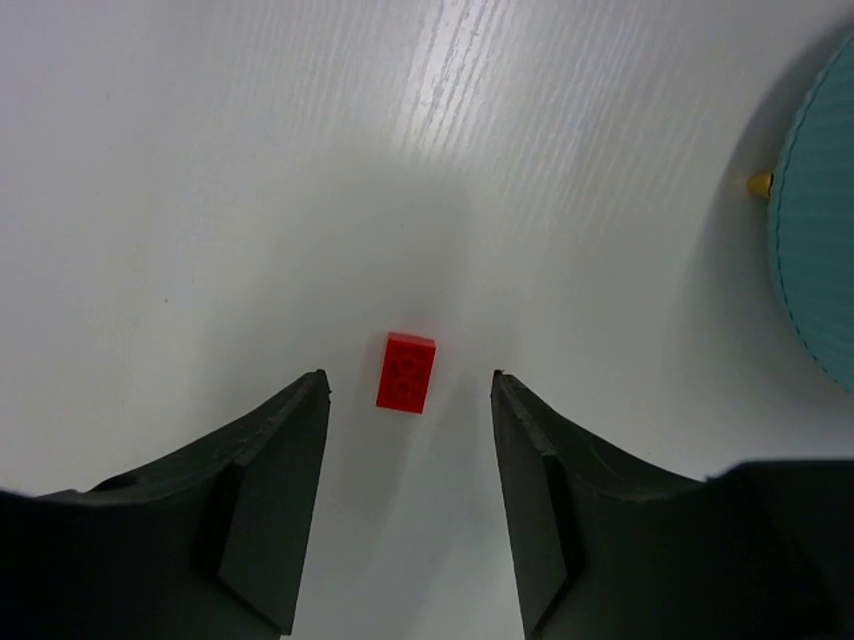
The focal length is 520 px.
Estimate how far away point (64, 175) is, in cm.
16.1
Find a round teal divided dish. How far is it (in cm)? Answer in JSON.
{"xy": [810, 210], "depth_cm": 13.8}
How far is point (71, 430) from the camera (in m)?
0.181
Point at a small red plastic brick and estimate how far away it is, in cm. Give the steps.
Position in the image: (410, 354)
Edges: (399, 410), (413, 337)
Apparent size = sqrt((413 - 399)^2 + (410 - 337)^2) = 74 px
Actual size ≈ 2.6 cm
Distance from the camera = focal length * actual size / apparent size = 520 * 2.6 / 74 = 18.3 cm
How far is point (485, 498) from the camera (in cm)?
19.4
